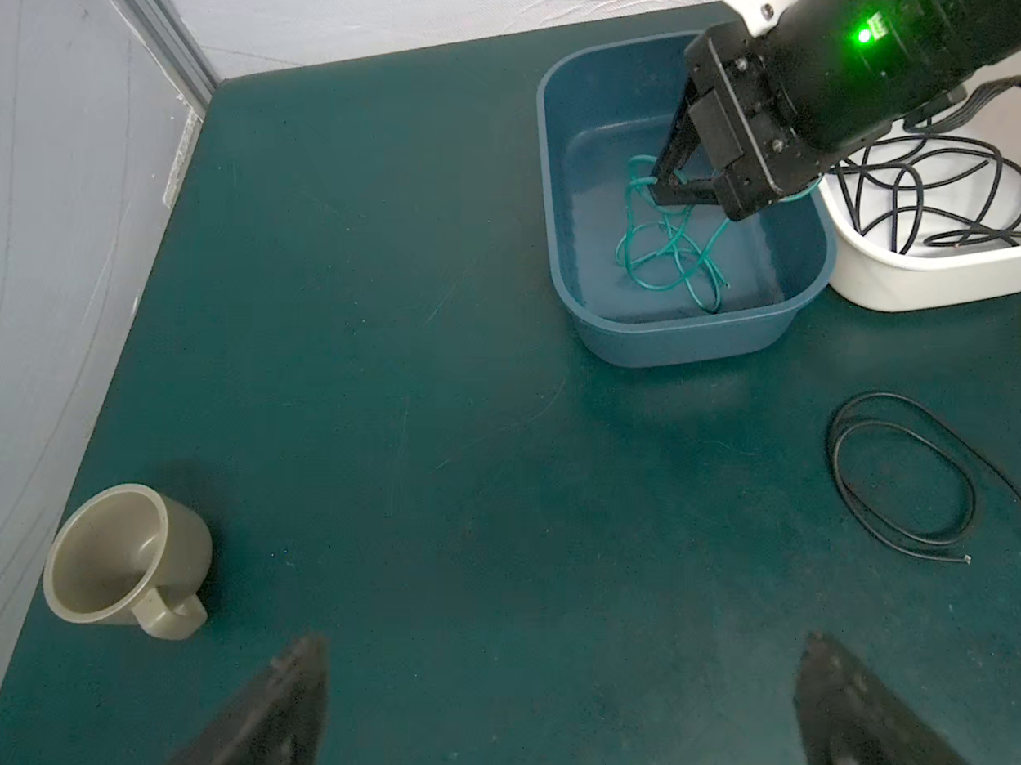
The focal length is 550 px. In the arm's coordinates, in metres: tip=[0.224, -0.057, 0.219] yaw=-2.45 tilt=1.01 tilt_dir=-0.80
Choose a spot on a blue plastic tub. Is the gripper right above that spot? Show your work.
Blue plastic tub: at (612, 91)
Going straight down, the gripper lands at: (603, 695)
Offset right in the image: about 0.031 m
Offset up in the image: about 0.392 m
Image right, in the arm's axes = (cos(yaw), sin(yaw)) = (cos(-2.45), sin(-2.45)) = (-0.770, -0.638)
Image up, in the arm's axes = (-sin(yaw), cos(yaw)) = (0.638, -0.770)
Move = offset right * image right + offset up * image up = 0.031 * (-0.770, -0.638) + 0.392 * (0.638, -0.770) = (0.226, -0.322) m
New position = tip + move = (0.224, -0.057) + (0.226, -0.322) = (0.450, -0.379) m
Distance to move = sqrt(0.226^2 + (-0.322)^2) = 0.393 m
Lined up (within 0.02 m)? 0.393 >= 0.02, so no
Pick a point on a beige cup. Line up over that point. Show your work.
Beige cup: at (117, 547)
Going straight down, the gripper lands at: (603, 695)
Offset right in the image: about -0.279 m
Offset up in the image: about 0.072 m
Image right, in the arm's axes = (cos(yaw), sin(yaw)) = (cos(-2.45), sin(-2.45)) = (-0.770, -0.638)
Image up, in the arm's axes = (-sin(yaw), cos(yaw)) = (0.638, -0.770)
Move = offset right * image right + offset up * image up = -0.279 * (-0.770, -0.638) + 0.072 * (0.638, -0.770) = (0.261, 0.123) m
New position = tip + move = (0.224, -0.057) + (0.261, 0.123) = (0.485, 0.066) m
Distance to move = sqrt(0.261^2 + 0.123^2) = 0.289 m
Lined up already (within 0.02 m)? 0.289 >= 0.02, so no
